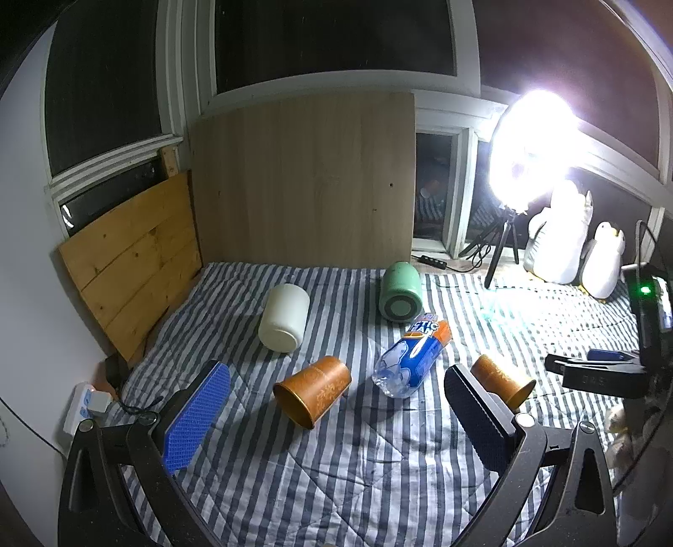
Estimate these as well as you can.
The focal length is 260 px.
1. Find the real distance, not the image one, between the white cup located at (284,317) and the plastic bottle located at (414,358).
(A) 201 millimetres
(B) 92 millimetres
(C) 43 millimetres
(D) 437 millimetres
(A)
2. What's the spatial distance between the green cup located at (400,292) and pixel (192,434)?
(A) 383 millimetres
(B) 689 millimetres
(A)
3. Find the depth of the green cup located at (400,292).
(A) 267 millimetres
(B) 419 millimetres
(B)
